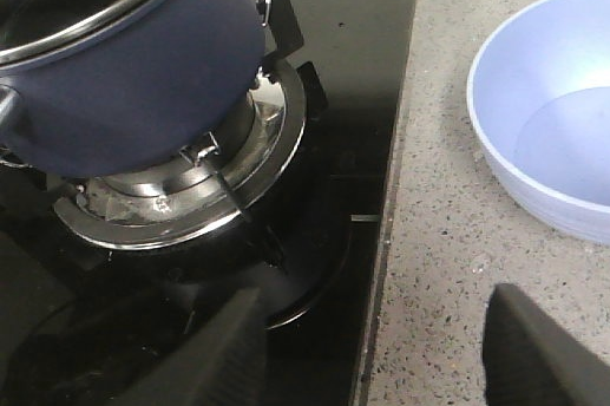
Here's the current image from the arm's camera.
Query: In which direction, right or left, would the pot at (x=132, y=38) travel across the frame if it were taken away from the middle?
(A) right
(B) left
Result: (B) left
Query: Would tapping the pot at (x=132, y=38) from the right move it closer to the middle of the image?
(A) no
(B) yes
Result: (A) no
